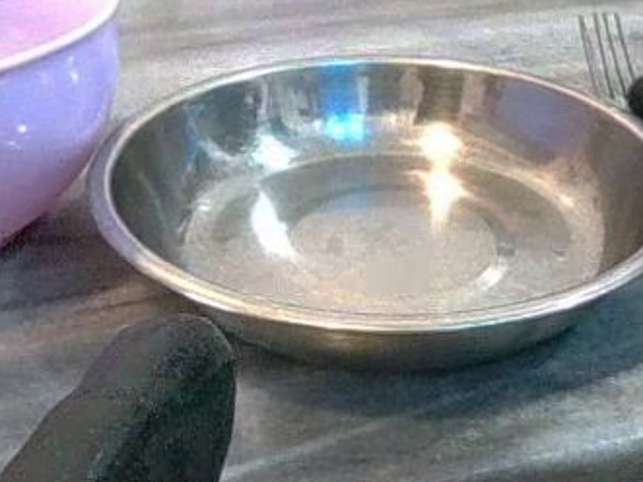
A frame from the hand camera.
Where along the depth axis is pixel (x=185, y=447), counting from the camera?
8.4 centimeters.
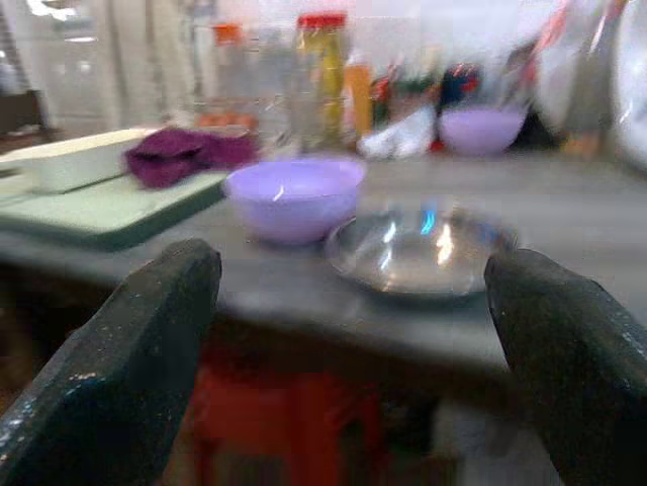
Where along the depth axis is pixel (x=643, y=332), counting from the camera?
6.3 centimeters.
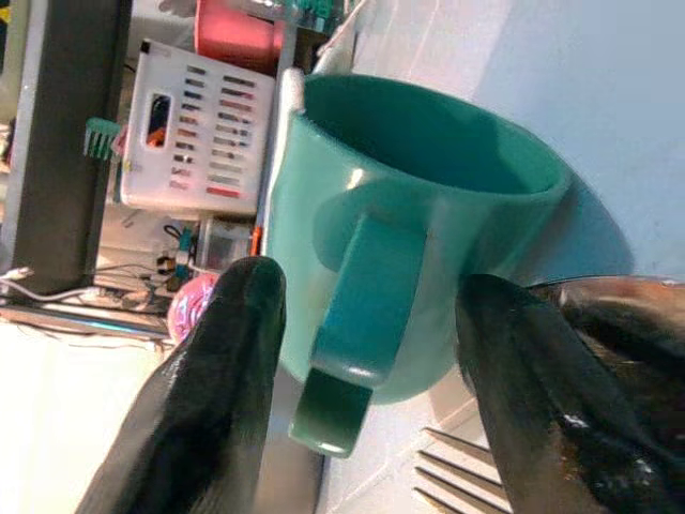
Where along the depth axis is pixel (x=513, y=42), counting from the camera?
15.6 centimeters.
